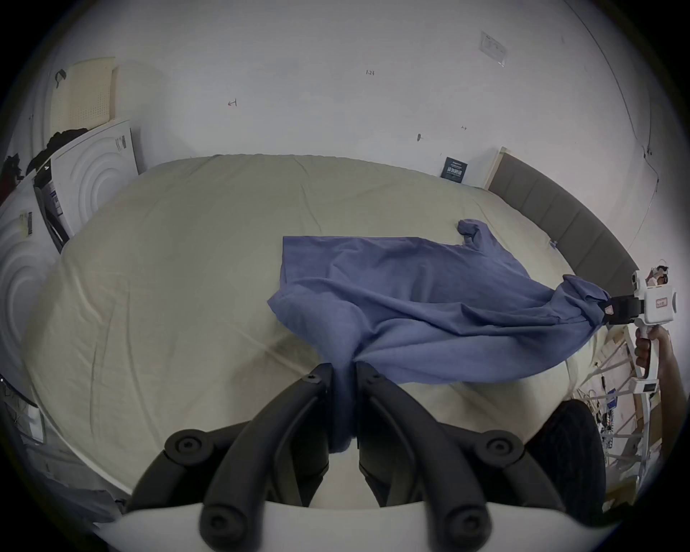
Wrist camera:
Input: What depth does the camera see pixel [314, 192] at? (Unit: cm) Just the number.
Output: 53.2
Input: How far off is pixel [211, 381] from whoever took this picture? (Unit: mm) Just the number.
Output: 184
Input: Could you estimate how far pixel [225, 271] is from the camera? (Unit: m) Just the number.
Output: 0.296
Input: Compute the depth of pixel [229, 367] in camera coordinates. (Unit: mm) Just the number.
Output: 202
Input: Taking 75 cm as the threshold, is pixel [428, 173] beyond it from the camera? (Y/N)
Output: Y
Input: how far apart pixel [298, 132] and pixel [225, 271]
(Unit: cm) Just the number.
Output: 90.1
